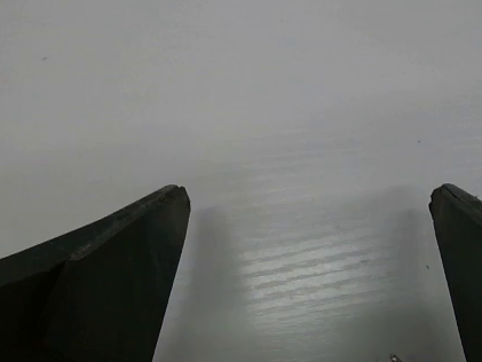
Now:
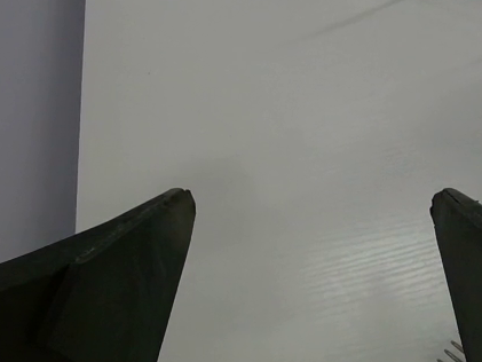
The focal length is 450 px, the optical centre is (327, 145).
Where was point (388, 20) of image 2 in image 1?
out of view
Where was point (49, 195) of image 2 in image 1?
out of view
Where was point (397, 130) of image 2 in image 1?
[314, 3]
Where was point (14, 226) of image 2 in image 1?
out of view
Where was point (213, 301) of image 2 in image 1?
out of view
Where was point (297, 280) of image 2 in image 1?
hidden
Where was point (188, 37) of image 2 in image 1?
out of view
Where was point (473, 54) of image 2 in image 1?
out of view
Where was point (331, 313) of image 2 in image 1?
hidden
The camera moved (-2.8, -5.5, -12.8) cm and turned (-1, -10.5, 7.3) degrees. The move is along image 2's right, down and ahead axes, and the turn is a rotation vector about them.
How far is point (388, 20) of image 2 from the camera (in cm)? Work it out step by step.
Same point in image 1: out of view, so can't triangulate
Depth by eye ~ 35.1 cm
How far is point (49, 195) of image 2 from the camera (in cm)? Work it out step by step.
Same point in image 1: out of view, so can't triangulate
Depth by eye ~ 38.5 cm
